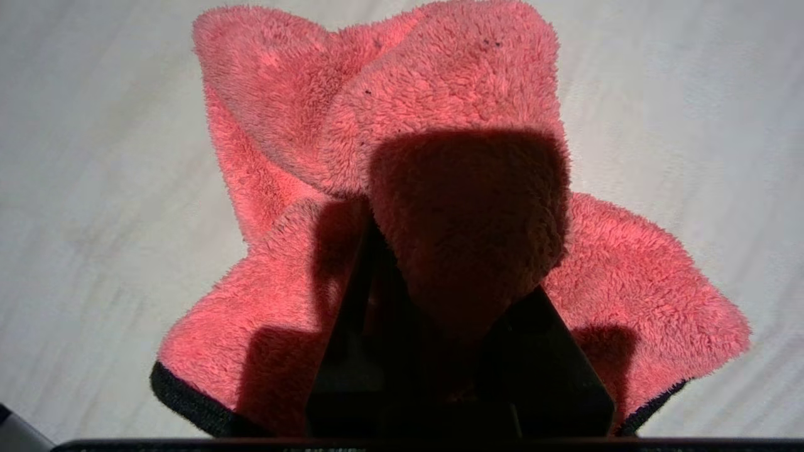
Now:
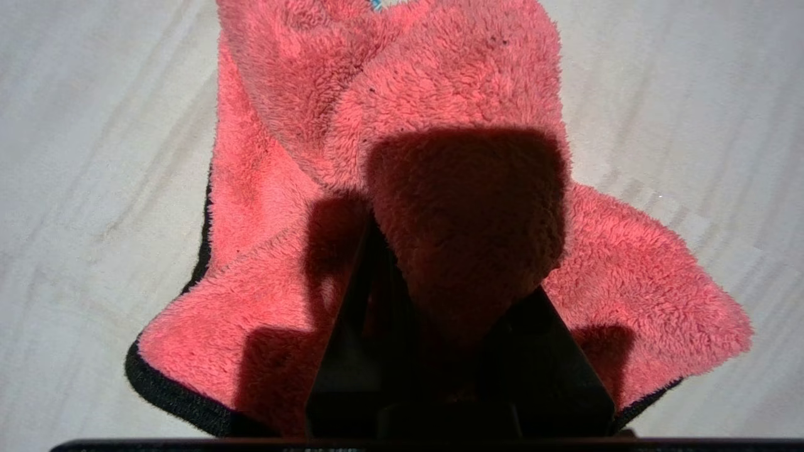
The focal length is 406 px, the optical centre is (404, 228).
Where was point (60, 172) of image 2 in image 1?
[213, 276]
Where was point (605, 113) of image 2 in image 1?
[740, 263]
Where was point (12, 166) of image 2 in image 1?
[171, 266]
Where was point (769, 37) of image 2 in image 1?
out of view
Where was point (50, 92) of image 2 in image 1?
[213, 203]
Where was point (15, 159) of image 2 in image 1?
[174, 261]
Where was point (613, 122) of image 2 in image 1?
[747, 272]
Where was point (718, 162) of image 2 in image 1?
out of view
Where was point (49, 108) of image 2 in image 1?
[211, 218]
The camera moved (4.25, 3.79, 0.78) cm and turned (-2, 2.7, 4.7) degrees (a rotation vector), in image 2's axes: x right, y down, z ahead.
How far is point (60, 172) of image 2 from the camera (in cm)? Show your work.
Same point in image 1: (213, 276)
Lens distortion: small
Without the rotation = (213, 276) rotated by (2, -2.7, -4.7) degrees = (194, 279)
Shift in x = 194 - 60 = 134 px
Pixels from centre = 194 - 404 = -210 px
Depth = (focal length · move right - pixels from centre · move ahead) / shift = (406 · 4.25 - (-210) · 0.78) / 134 = (1725.5 - (-163.8)) / 134 = 1889.3 / 134 = 14.1 cm
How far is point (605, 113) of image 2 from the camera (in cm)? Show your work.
Same point in image 1: (740, 263)
Lens distortion: small
Without the rotation = (740, 263) rotated by (2, -2.7, -4.7) degrees = (710, 222)
Shift in y = 222 - 113 = 109 px
Pixels from centre = 222 - 228 = -6 px
Depth = (focal length · move down - pixels from centre · move ahead) / shift = (406 · 3.79 - (-6) · 0.78) / 109 = (1538.74 - (-4.68)) / 109 = 1543.42 / 109 = 14.2 cm
